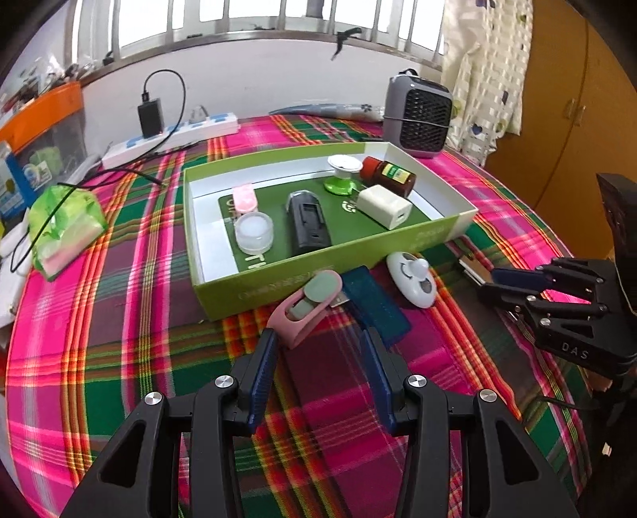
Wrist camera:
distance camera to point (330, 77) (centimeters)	52.9
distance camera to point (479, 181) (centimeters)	33.2
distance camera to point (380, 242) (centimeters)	15.4
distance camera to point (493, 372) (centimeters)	12.8
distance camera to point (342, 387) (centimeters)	12.2
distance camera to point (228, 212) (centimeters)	20.5
